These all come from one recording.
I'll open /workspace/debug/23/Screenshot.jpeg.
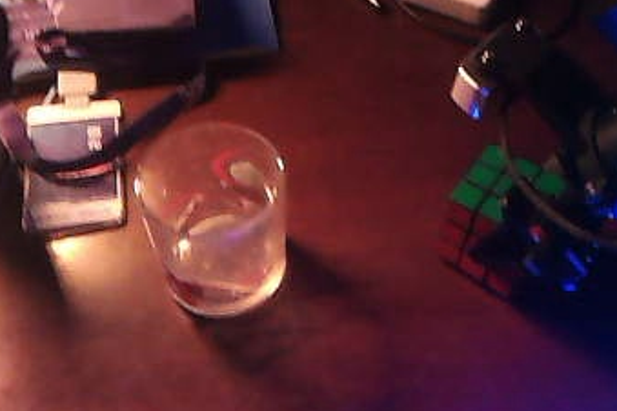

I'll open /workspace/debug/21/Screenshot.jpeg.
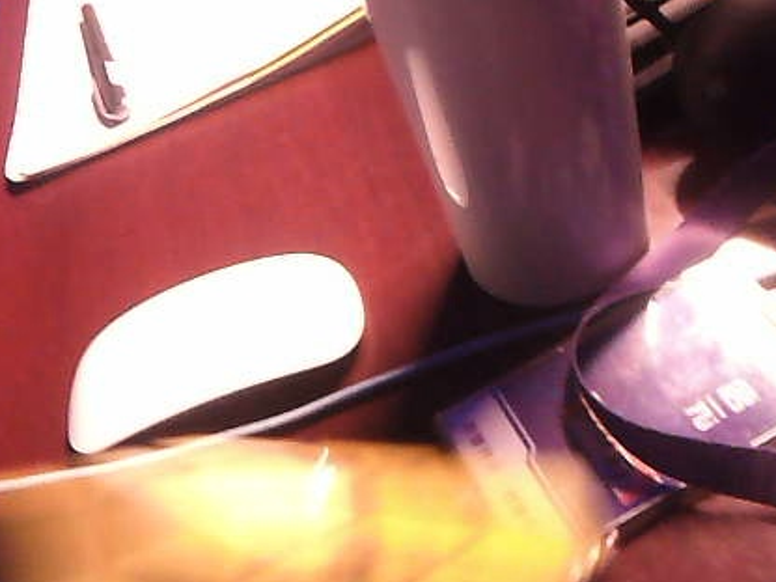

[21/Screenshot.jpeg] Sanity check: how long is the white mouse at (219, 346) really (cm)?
Roughly 11.4 centimetres.

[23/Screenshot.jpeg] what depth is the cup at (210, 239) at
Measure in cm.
Somewhere near 44.4 centimetres.

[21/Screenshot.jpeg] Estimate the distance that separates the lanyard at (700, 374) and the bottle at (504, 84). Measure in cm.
Roughly 9.9 centimetres.

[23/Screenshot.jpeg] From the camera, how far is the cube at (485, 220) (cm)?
The cube at (485, 220) sits about 48.1 centimetres away.

